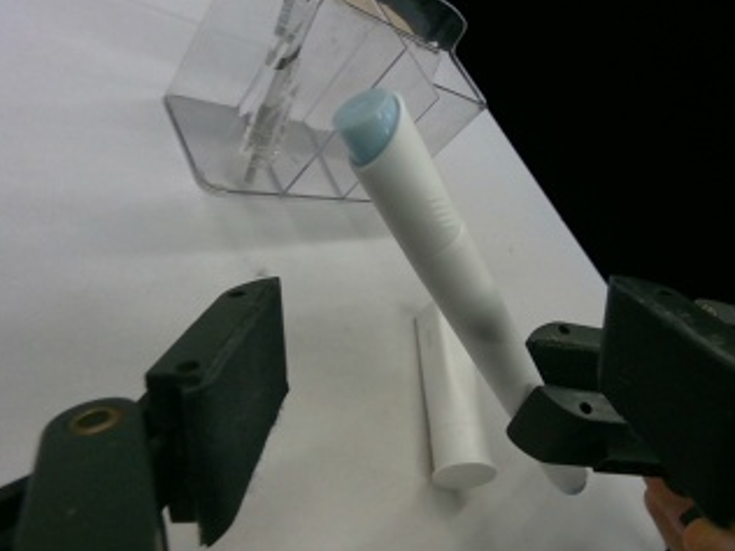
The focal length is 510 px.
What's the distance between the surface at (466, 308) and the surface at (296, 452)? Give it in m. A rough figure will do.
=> Straight line: 0.11 m.
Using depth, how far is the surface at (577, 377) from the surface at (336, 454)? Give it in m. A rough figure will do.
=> I'd say 0.10 m.
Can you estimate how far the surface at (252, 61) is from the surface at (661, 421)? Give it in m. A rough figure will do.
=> I get 0.18 m.
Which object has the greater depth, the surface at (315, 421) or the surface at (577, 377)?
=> The surface at (315, 421) is more distant.
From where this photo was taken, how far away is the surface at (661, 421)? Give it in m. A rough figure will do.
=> Roughly 0.07 m.
